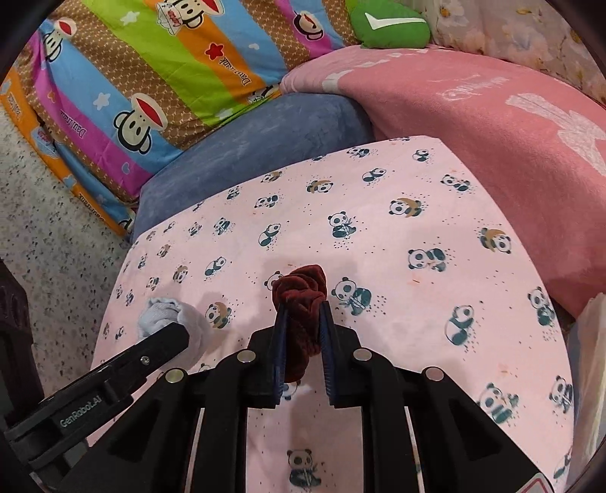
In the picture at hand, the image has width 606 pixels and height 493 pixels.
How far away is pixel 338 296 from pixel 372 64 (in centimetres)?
67.6

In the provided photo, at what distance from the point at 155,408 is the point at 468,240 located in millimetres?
239

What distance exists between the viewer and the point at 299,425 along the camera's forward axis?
0.461ft

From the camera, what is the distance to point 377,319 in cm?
17.1

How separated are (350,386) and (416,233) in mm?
174

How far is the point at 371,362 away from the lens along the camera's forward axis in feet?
0.234

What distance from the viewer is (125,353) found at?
84mm

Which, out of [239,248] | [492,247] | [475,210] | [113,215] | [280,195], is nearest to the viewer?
[492,247]

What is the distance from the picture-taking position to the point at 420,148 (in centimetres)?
27.4

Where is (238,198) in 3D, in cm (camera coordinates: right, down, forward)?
(-10.2, -8.8, 34.8)

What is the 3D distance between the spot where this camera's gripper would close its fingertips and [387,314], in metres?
0.076

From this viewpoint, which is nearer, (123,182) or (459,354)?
(459,354)

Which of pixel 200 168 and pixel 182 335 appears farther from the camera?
pixel 200 168

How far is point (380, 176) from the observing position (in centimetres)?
26.3

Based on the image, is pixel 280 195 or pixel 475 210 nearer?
pixel 475 210

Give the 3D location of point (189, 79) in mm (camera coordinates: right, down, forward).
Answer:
(-377, -578, 542)

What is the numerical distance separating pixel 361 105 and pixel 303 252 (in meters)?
0.496

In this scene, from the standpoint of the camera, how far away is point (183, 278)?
28.7 centimetres

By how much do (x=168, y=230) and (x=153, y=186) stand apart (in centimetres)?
35.2

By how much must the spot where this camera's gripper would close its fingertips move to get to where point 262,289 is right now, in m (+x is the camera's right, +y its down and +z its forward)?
(-0.042, -0.003, 0.098)

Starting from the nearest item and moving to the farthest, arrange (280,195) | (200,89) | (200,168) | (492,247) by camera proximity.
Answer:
(492,247)
(280,195)
(200,168)
(200,89)

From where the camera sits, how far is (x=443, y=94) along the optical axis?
274 mm

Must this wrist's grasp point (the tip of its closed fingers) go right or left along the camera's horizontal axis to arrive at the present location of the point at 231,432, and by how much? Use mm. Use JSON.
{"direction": "left", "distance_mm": 20}

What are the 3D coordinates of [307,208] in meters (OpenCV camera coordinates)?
(0.004, -0.055, 0.272)

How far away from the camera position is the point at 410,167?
10.11 inches

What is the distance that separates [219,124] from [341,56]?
533 millimetres

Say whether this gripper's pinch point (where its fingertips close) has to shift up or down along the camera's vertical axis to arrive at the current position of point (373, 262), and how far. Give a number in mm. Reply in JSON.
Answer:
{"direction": "up", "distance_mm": 30}
